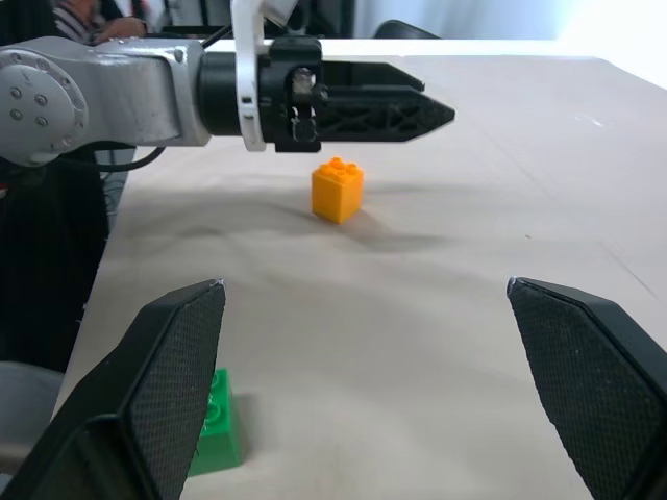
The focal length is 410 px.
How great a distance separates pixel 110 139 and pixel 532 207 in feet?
1.10

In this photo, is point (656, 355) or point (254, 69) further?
point (254, 69)

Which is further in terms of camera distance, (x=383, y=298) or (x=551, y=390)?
(x=383, y=298)

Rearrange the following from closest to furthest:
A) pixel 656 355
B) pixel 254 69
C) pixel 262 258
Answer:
1. pixel 656 355
2. pixel 254 69
3. pixel 262 258

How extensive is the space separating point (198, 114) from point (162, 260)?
0.11 m

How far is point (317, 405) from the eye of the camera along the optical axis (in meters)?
0.21

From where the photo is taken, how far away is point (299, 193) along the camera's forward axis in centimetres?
36.4

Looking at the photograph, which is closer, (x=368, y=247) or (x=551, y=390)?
(x=551, y=390)

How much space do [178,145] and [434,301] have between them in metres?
0.19

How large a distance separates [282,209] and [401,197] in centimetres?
10.6

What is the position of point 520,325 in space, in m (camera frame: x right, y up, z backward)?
(0.046, -0.018, -0.097)

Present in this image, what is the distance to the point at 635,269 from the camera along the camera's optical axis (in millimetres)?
305

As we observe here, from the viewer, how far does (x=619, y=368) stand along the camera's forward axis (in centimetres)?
6.5

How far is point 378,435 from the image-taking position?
0.20 metres

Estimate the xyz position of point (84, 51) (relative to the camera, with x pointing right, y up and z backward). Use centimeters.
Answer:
(-13.1, 10.8, -22.0)

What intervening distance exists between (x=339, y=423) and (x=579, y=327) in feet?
0.52

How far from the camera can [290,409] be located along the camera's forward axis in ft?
0.70

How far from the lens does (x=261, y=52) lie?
0.23 meters

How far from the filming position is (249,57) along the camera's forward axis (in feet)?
0.71

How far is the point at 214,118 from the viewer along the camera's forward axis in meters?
0.24

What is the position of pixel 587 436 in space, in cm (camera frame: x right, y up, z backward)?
(4.6, -3.3, -7.2)

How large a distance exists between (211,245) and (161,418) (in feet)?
0.82

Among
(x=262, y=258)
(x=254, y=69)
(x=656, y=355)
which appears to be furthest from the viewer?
(x=262, y=258)
